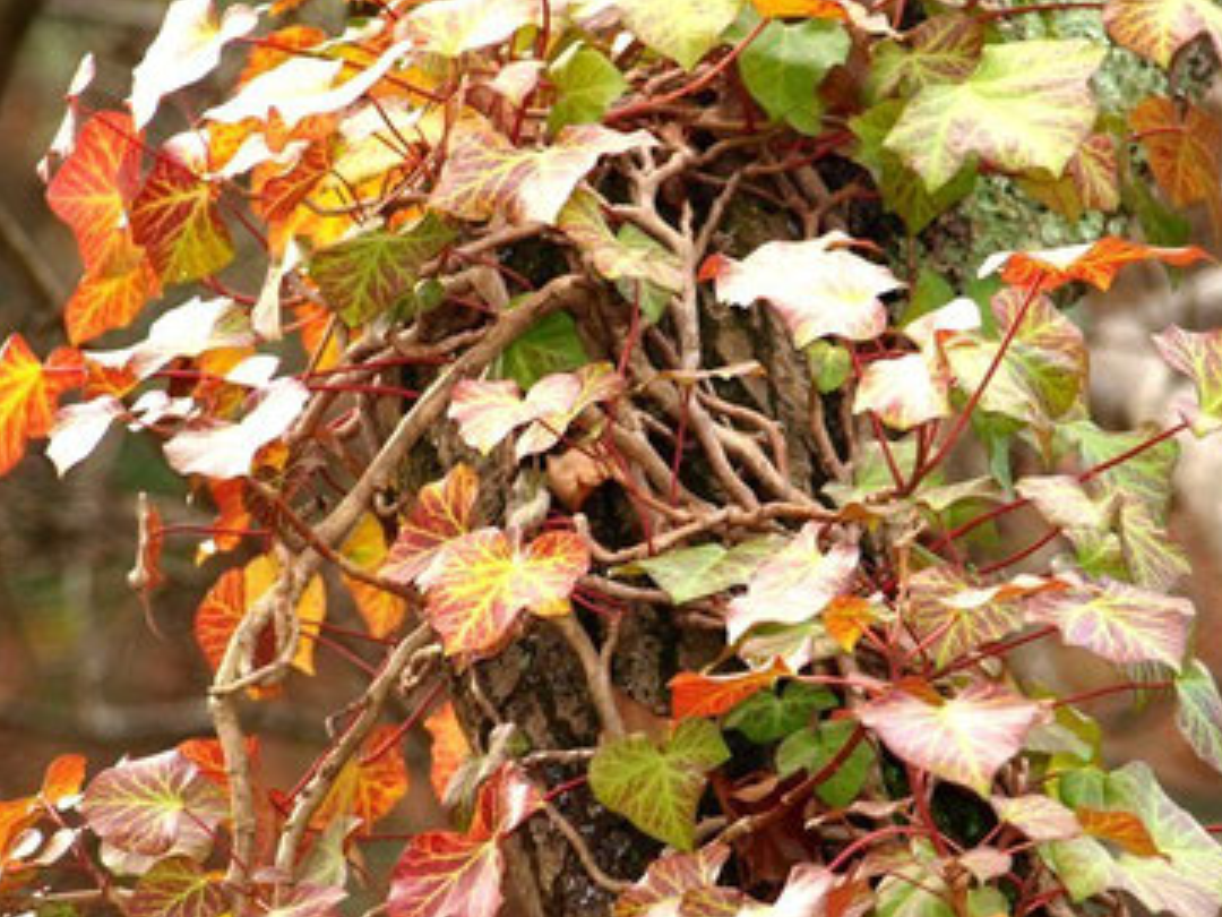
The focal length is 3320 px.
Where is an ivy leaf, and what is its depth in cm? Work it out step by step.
Position in the image: (1003, 113)
Edge pixels: (897, 154), (1101, 59)
Size in pixels = sqrt((1101 - 897)^2 + (154 - 59)^2) = 225 px
Physical size ≈ 6.0 cm
Depth = focal length * physical size / size in pixels = 3320 * 6.0 / 225 = 88.5 cm
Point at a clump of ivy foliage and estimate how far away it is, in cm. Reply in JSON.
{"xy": [734, 470], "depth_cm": 88.8}
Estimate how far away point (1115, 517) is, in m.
0.867
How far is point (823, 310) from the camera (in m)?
0.845
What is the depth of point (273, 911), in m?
0.871
